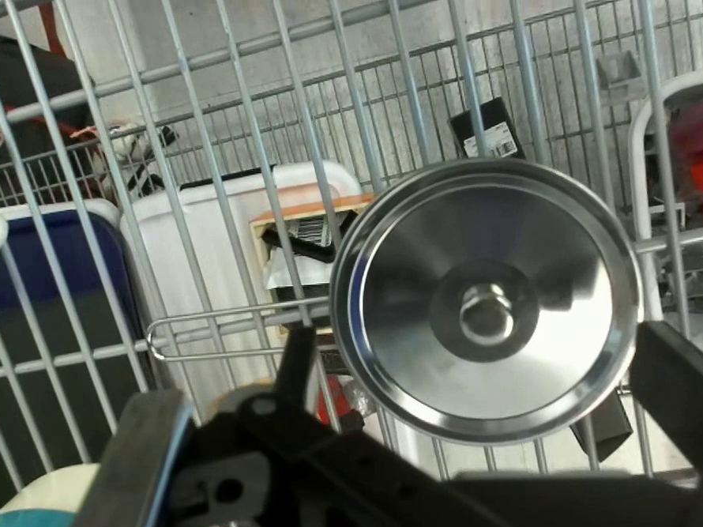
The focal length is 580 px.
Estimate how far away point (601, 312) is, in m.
0.204
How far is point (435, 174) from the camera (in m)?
0.200
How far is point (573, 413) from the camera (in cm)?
21.4
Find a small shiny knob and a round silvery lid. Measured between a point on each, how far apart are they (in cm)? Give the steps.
Small shiny knob: pixel (487, 314), depth ~ 20.8 cm
Round silvery lid: pixel (414, 371), depth ~ 21.8 cm
Gap across the image ~ 3.4 cm
Depth gap = 21.8 - 20.8 = 1.0 cm
Straight-line distance = sqrt(gap across the image**2 + depth gap**2) = sqrt(3.4**2 + 1.0**2) = 3.5 cm
